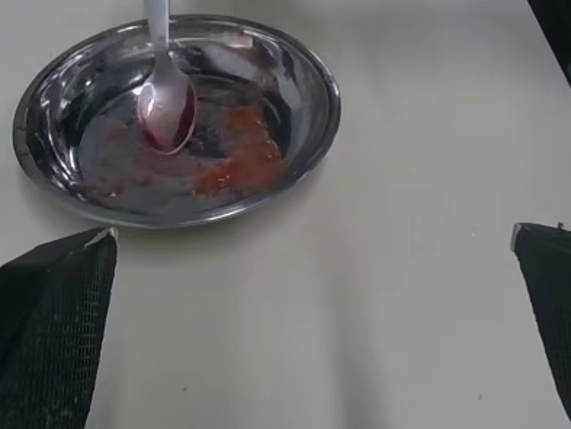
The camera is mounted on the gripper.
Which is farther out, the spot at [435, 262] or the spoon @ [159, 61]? the spoon @ [159, 61]
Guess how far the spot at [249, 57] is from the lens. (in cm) 28.5 cm
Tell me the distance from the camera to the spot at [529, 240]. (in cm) 9.5 cm
